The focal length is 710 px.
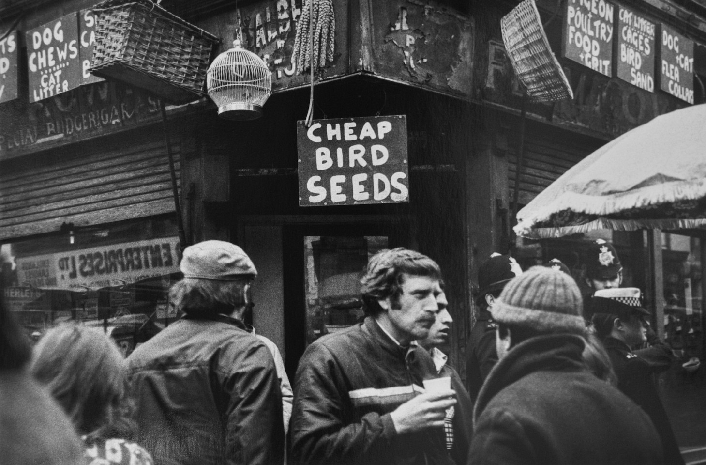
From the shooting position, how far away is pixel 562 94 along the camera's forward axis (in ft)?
17.5

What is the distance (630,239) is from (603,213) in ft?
8.47

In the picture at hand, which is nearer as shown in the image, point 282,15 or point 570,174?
point 570,174

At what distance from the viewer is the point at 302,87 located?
5.37m

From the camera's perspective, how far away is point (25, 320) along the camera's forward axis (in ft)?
17.1

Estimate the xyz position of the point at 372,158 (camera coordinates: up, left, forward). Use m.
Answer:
(0.53, -0.14, 5.17)

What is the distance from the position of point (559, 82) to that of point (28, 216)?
493 cm

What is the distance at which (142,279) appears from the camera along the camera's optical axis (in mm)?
6242

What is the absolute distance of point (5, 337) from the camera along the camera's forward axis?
252 centimetres

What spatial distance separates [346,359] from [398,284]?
0.54 metres

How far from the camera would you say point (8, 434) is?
2.69m

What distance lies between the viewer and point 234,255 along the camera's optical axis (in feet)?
13.3

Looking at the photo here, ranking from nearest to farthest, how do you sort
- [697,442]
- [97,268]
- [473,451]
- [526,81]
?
[473,451], [697,442], [526,81], [97,268]

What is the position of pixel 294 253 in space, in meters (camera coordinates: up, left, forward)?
(-0.18, 0.51, 6.25)

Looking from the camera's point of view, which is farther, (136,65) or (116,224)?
(116,224)

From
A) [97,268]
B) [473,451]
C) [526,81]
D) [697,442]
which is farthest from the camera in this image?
[97,268]

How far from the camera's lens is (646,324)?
196 inches

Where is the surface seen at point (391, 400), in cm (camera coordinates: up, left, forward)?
(-95, -21, 401)

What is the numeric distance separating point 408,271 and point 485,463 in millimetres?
1163

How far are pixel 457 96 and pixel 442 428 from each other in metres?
2.68

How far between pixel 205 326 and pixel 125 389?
525 mm

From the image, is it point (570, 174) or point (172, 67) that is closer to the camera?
point (570, 174)

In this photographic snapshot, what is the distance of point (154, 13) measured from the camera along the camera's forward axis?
5270 millimetres
